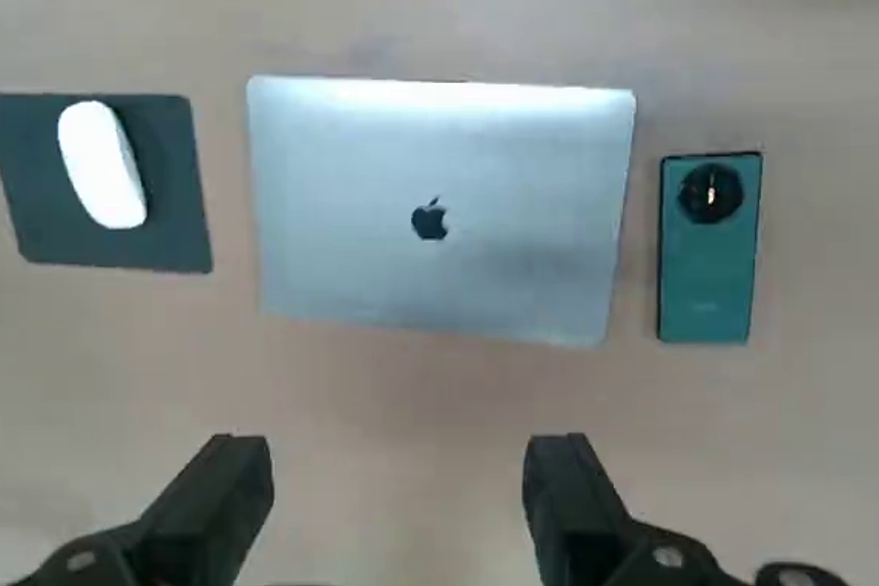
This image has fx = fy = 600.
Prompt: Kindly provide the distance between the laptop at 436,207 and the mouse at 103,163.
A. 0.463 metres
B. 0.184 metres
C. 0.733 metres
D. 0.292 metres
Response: D. 0.292 metres

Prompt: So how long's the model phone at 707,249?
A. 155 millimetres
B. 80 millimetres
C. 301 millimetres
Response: A. 155 millimetres

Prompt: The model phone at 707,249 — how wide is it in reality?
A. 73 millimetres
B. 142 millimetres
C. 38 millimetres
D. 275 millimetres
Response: A. 73 millimetres

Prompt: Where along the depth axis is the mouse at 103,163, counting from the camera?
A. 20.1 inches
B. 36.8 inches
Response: A. 20.1 inches

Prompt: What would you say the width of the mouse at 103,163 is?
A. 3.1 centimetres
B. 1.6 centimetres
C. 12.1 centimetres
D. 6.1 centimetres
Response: D. 6.1 centimetres

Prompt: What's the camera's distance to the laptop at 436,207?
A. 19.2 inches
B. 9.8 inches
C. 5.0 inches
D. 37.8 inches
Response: A. 19.2 inches

